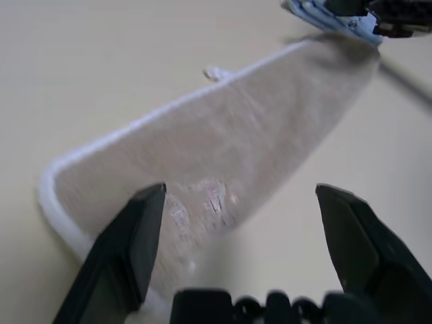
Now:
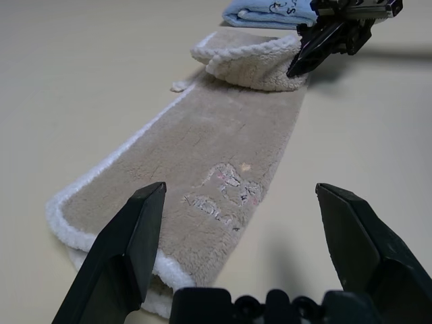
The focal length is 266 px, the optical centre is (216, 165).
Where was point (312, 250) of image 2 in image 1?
[301, 264]
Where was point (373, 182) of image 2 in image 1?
hidden
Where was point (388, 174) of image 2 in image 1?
hidden
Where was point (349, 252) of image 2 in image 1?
on the gripper
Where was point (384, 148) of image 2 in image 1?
[382, 195]
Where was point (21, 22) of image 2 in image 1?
out of view
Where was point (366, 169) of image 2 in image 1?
hidden
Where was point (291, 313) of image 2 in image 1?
on the gripper
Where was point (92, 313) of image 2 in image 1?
on the gripper
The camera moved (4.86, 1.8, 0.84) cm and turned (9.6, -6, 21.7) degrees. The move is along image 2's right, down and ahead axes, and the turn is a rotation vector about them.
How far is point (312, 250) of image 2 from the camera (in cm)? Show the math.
In image 1: (301, 264)
Lens distortion: small
Corrected for the turn = (301, 264) rotated by (-9.6, 6, -21.7) degrees = (384, 274)
Disparity in x = 384 - 312 = 72 px
Pixels from centre = 384 - 216 = 168 px
Depth = (focal length * move right - pixels from centre * move ahead) / disparity = (266 * 4.86 - 168 * 0.84) / 72 = (1292.76 - 141.12) / 72 = 1151.64 / 72 = 16.0 cm
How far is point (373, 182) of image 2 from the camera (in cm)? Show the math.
In image 1: hidden, so can't triangulate
Depth by eye ≈ 19.7 cm
